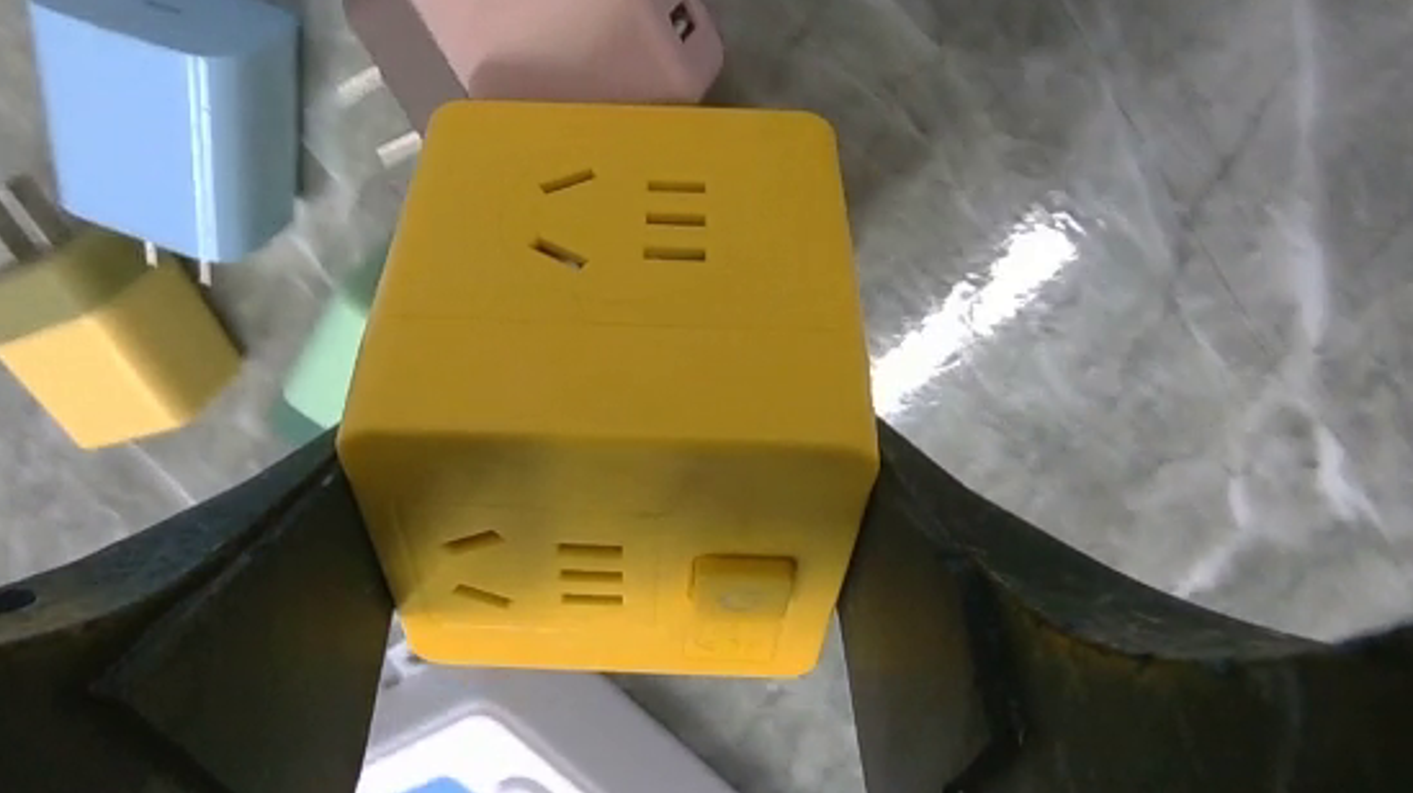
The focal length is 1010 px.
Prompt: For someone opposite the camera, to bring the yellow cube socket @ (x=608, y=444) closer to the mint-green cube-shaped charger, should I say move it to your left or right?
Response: right

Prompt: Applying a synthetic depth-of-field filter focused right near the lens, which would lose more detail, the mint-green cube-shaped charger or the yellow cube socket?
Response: the mint-green cube-shaped charger

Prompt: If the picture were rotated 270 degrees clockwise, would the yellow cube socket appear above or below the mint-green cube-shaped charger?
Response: above

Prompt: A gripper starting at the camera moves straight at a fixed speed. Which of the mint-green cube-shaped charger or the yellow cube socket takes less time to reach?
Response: the yellow cube socket

